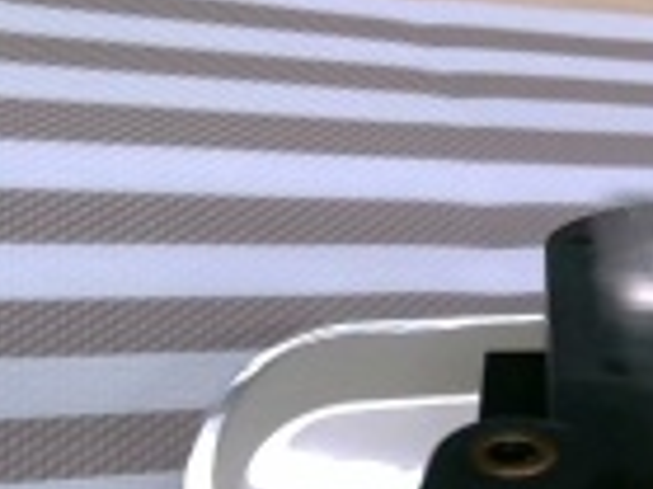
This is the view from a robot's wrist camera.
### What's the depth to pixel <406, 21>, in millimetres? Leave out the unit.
265

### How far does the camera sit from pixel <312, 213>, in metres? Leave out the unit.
0.215

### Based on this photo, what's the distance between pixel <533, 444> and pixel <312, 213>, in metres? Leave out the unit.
0.145

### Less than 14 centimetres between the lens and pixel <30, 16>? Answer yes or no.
no

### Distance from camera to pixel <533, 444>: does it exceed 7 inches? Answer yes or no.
no

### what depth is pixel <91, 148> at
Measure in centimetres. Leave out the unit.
21.4

